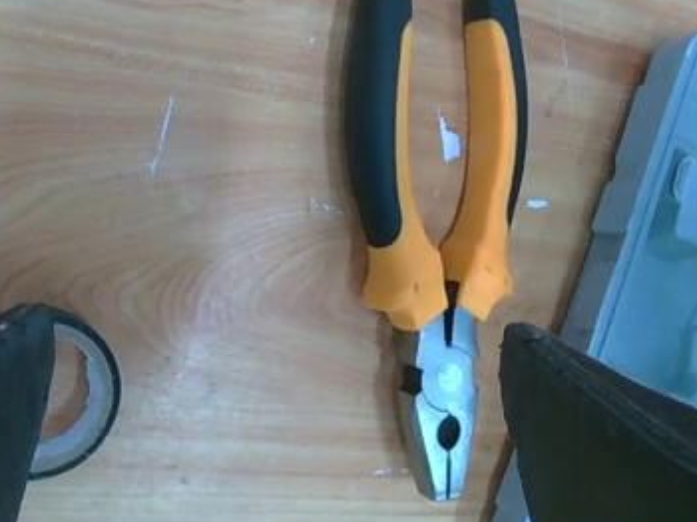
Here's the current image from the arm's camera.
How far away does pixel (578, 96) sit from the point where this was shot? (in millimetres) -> Seen from the camera, pixel (578, 96) lies at a depth of 275 millimetres.
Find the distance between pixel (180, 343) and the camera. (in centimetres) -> Pixel (180, 343) sits 21.6 centimetres from the camera.
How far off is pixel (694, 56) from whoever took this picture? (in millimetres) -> The camera is separated from pixel (694, 56) by 267 millimetres.
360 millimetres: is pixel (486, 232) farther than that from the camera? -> nope
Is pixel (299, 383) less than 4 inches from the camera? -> nope
